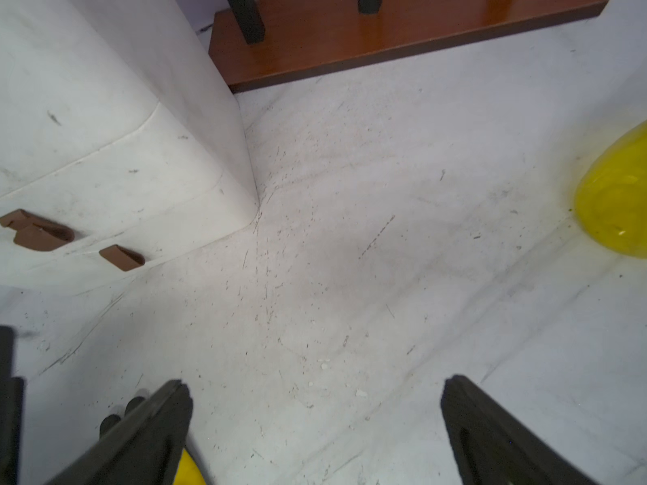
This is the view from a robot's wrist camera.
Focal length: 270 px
Camera-wise, pixel (589,323) or pixel (132,373), which is closer? pixel (589,323)
what is distance of pixel (489,277) to the camera
(in inches) No need to be exact. Just the number. 10
Depth to pixel (469,34), please. (in inches) No need to be exact. Just the number. 12
Under 20 inches from the camera, pixel (270,36)? (Y/N) Y.
Quick one: depth of pixel (635,51) in inches? No need to be exact. Just the number. 11
